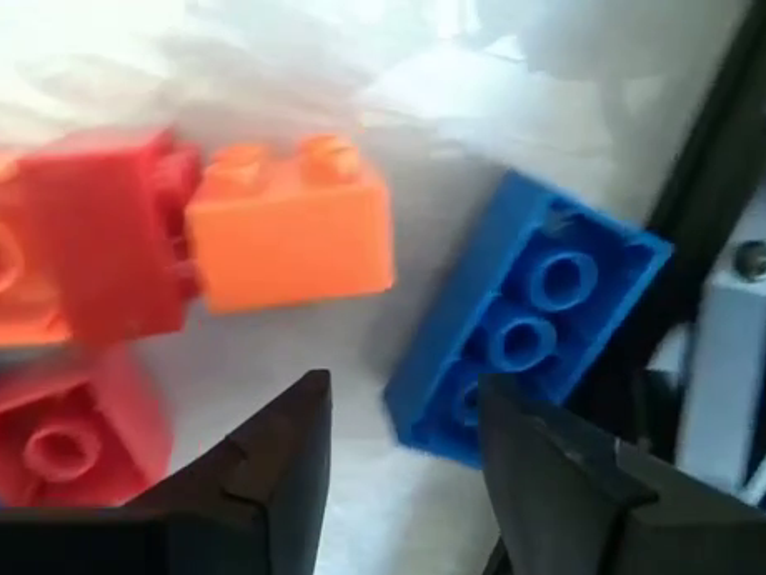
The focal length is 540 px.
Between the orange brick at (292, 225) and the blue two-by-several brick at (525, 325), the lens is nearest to the orange brick.
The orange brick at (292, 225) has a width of 3 centimeters.
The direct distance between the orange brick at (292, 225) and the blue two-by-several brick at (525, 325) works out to 6 centimeters.
